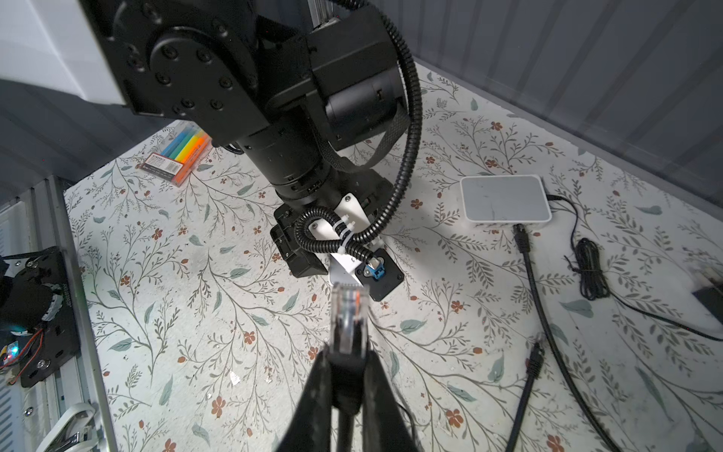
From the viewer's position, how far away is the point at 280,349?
31.6 centimetres

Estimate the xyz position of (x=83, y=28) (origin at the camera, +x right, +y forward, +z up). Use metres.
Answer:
(-0.113, 0.108, 0.077)

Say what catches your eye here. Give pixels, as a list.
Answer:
- plug (348,309)

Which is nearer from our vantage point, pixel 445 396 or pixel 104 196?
pixel 445 396

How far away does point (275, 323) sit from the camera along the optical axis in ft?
1.087

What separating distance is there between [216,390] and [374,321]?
204 millimetres

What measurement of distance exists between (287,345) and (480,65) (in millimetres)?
545

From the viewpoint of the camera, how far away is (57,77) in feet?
0.399

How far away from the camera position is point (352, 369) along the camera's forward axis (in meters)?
0.082

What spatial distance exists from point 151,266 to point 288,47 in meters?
0.398

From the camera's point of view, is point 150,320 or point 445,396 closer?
point 445,396

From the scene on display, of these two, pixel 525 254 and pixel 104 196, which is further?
pixel 104 196

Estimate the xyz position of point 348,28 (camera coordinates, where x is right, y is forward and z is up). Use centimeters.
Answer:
(0.0, 15.3, 10.8)

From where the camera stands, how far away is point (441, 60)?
1.728ft

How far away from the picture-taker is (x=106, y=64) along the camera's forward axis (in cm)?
12.0

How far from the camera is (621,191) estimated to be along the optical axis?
34.1 centimetres

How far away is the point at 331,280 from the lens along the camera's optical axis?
1.113 ft

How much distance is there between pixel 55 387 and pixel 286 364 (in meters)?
0.318
